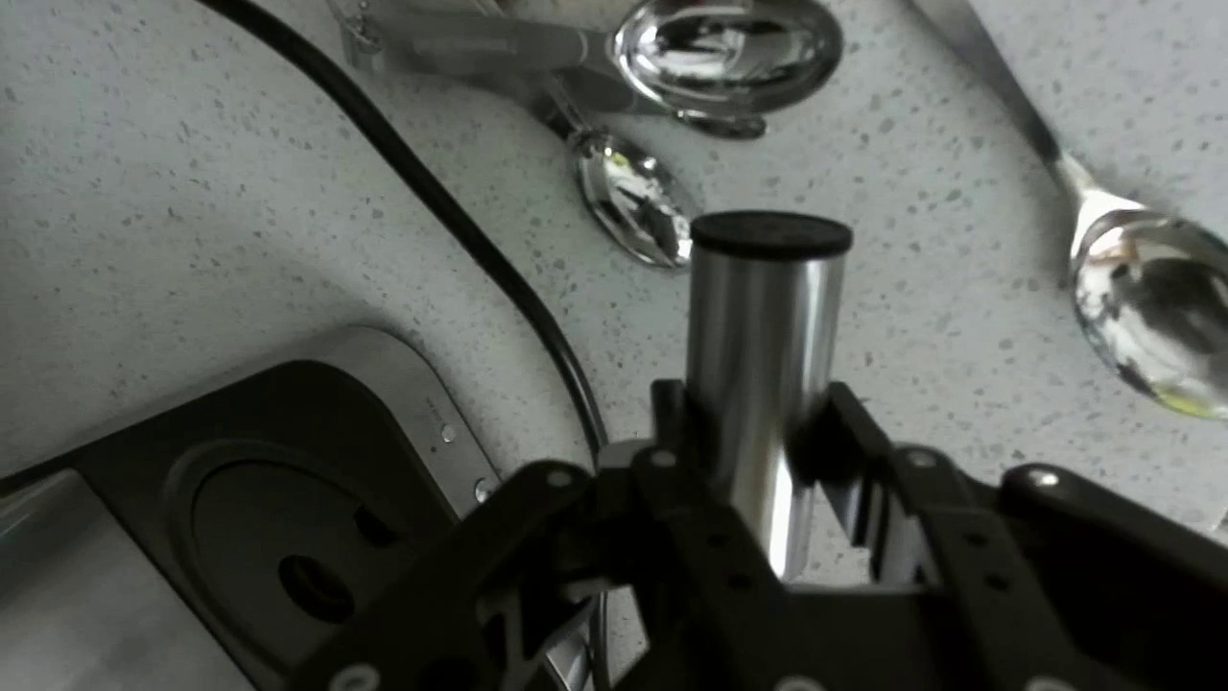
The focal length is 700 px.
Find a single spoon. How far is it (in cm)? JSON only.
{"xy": [1156, 297], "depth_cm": 16.5}
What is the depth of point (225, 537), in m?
0.282
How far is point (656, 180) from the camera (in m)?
0.191
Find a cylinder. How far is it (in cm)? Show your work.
Pixel: (763, 318)
Opposite edges: (685, 381), (824, 401)
Apparent size = √((824 − 685)² + (401 − 381)²) = 140 px
Real size ≈ 2.9 cm
Depth = focal length × real size / apparent size = 700 × 2.9 / 140 = 14.5 cm
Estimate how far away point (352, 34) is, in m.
0.202
